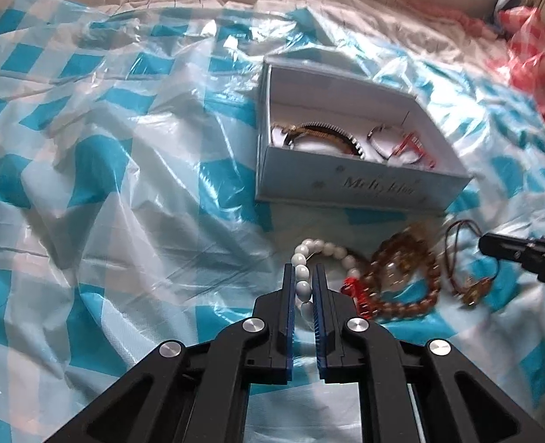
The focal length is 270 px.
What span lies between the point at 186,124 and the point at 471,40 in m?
1.151

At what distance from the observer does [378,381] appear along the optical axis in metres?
0.056

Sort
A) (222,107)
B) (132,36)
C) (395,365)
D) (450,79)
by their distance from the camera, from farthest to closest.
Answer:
(450,79)
(132,36)
(222,107)
(395,365)

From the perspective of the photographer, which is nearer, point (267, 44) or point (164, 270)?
point (164, 270)

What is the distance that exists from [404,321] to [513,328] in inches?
4.94

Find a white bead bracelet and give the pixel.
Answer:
[307,247]

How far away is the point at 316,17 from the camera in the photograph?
0.371 m

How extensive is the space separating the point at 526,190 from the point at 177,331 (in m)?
0.426

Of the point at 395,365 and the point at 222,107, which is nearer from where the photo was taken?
the point at 395,365

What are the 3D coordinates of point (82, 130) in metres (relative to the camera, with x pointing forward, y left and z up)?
(0.166, 0.154, 0.068)

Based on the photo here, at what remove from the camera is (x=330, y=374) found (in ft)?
0.225

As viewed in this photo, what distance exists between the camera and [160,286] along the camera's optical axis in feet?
0.457

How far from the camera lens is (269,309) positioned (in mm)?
93

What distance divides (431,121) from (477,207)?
103mm

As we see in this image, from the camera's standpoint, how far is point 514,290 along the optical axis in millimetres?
174

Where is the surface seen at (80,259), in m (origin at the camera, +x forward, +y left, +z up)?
(0.138, 0.122, -0.026)

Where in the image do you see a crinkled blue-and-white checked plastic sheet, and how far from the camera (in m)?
[83, 139], 0.161 m

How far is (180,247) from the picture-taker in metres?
0.154

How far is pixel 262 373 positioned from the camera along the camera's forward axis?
71 millimetres
